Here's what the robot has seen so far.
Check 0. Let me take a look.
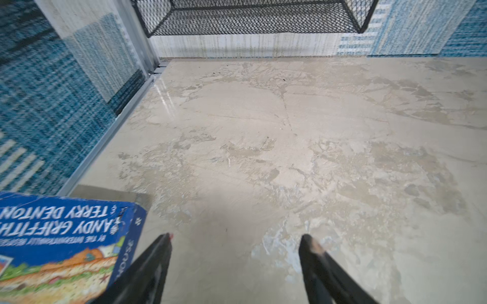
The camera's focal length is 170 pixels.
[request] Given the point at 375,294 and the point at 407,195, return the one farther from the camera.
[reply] The point at 407,195.
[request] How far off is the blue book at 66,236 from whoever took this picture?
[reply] About 14.6 cm.
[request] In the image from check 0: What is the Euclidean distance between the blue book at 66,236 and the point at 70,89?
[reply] About 23.6 cm.
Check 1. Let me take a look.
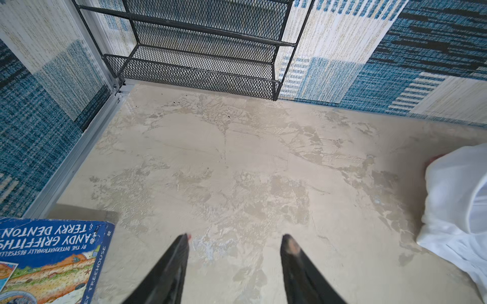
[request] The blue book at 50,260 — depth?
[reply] About 21.3 cm.
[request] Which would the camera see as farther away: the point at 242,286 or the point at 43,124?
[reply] The point at 43,124.
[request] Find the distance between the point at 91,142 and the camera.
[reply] About 34.9 cm.
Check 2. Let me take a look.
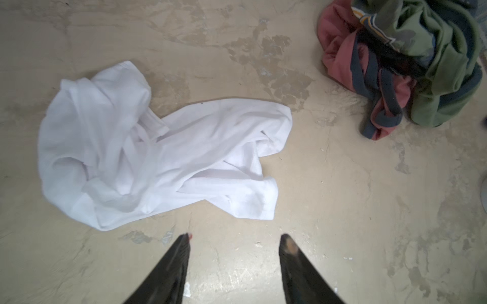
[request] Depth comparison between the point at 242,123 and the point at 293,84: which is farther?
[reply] The point at 293,84.
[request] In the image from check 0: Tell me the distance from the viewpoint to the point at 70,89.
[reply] About 27.4 cm.
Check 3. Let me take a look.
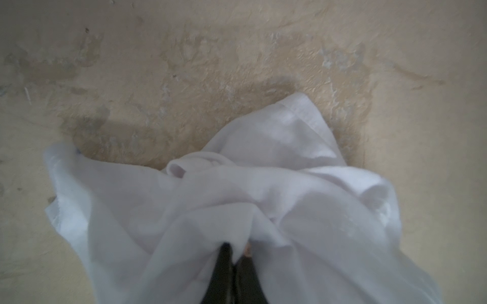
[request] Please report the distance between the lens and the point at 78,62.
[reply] About 12.2 cm.
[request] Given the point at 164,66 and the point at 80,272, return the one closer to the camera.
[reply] The point at 164,66.
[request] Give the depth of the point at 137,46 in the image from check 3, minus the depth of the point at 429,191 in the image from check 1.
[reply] -18.0 cm.
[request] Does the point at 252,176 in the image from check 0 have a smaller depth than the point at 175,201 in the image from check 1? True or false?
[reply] True.
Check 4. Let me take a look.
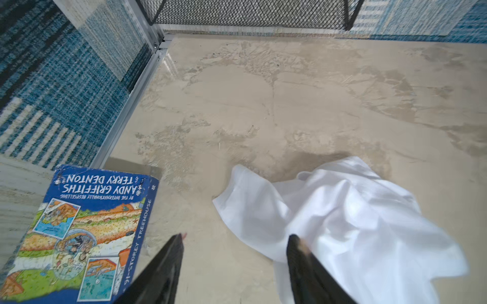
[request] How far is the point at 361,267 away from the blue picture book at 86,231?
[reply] About 30.1 cm.
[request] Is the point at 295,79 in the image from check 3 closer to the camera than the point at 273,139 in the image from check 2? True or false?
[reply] True.
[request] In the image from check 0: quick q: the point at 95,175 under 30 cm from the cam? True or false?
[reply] True.
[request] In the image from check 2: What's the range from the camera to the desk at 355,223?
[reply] About 28.5 cm.
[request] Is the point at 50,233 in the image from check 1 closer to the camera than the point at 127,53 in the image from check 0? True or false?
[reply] True.
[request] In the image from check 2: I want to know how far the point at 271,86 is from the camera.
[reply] About 30.9 cm.
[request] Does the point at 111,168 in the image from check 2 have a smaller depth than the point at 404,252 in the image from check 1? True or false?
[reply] True.
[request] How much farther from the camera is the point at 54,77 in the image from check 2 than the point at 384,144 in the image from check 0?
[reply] 4.6 cm.
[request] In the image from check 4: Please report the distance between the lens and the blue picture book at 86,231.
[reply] About 21.3 cm.
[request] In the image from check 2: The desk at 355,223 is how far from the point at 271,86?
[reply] About 26.4 cm.
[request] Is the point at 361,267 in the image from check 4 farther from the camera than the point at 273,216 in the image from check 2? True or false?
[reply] False.
